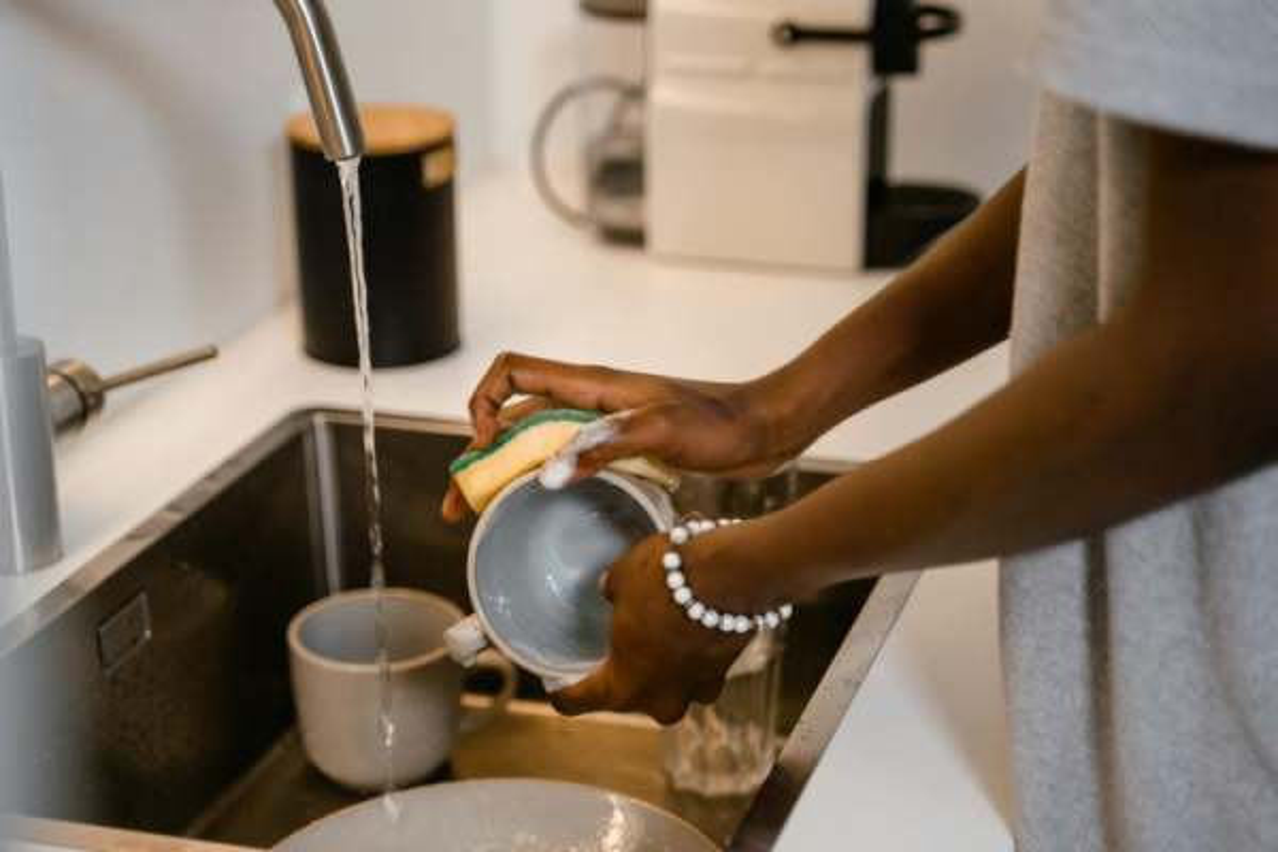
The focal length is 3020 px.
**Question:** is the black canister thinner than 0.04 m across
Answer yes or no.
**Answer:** no

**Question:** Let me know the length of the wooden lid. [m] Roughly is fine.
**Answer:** The overall length of the wooden lid works out to 0.1 m.

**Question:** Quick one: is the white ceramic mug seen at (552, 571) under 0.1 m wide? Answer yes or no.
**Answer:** yes

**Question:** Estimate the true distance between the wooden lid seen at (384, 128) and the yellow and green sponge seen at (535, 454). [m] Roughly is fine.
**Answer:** The vector from the wooden lid seen at (384, 128) to the yellow and green sponge seen at (535, 454) has a length of 0.5 m.

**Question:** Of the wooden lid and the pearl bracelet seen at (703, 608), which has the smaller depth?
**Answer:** In the depth comparison of the wooden lid and the pearl bracelet seen at (703, 608), the closer one is the pearl bracelet.

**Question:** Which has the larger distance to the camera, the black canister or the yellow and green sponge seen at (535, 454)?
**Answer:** Of the black canister and the yellow and green sponge seen at (535, 454), the one sitting further away is the black canister.

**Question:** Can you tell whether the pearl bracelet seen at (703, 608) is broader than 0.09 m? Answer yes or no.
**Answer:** no

